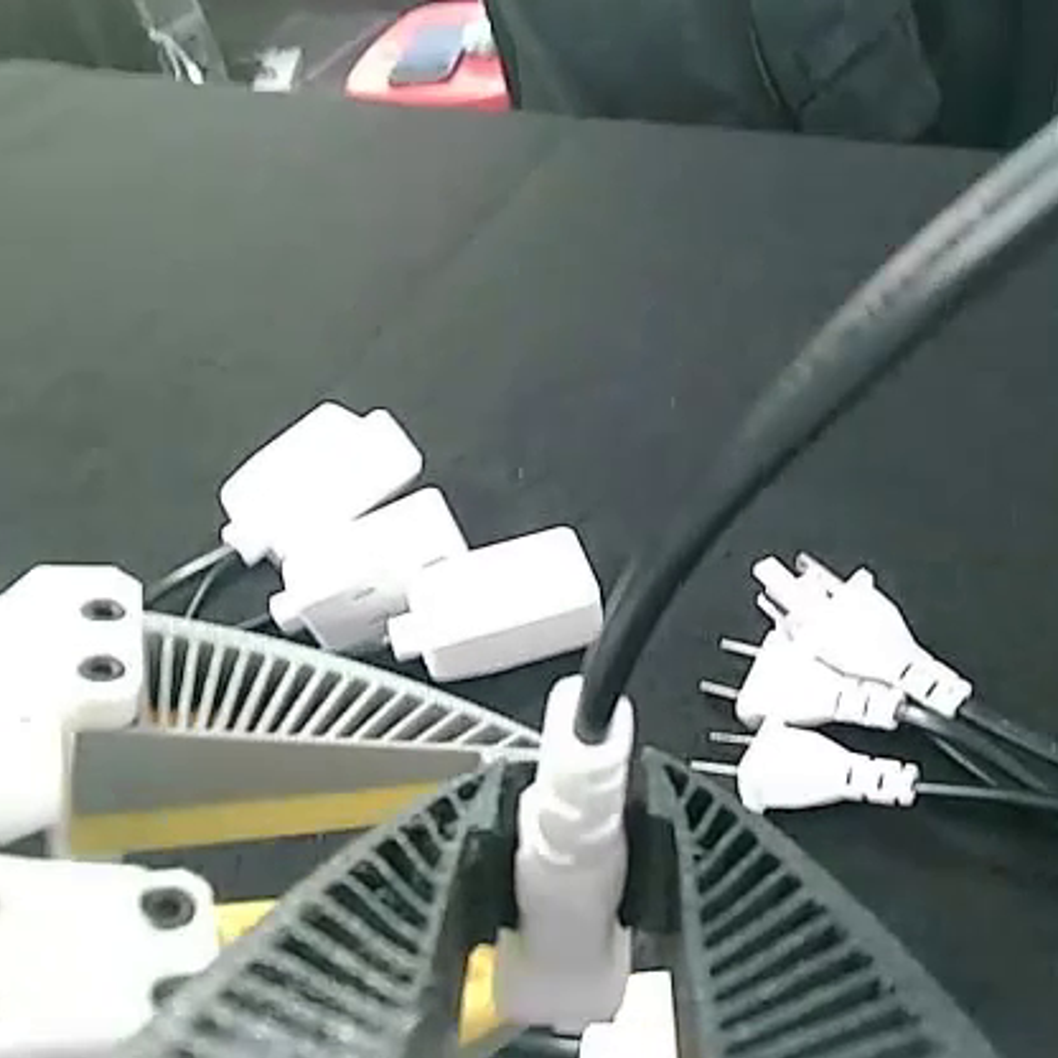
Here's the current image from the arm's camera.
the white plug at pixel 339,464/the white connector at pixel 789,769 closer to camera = white connector
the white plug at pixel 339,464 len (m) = 0.062
